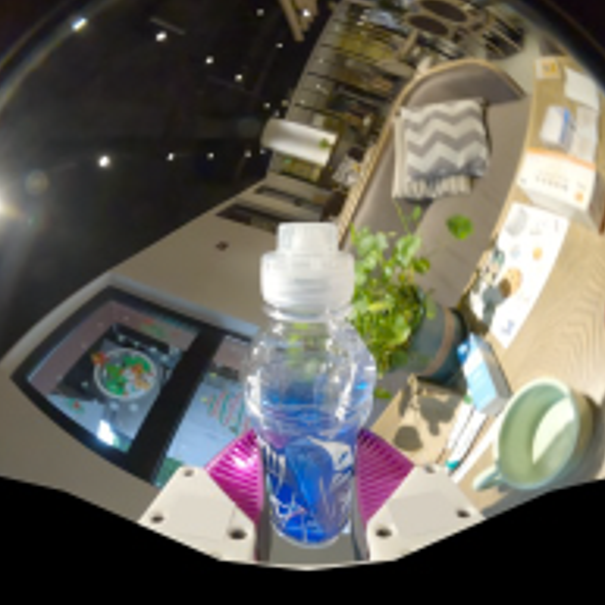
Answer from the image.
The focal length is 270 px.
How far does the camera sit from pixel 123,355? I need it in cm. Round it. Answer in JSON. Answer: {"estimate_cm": 135}
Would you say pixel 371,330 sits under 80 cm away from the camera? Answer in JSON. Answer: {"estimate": true}
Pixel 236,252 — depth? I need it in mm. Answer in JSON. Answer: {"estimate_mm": 2763}
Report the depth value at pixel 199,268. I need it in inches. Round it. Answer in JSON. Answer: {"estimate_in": 89}
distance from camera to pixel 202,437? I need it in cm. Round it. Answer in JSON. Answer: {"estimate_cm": 114}
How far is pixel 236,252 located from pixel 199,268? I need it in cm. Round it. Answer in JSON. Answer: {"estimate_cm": 59}
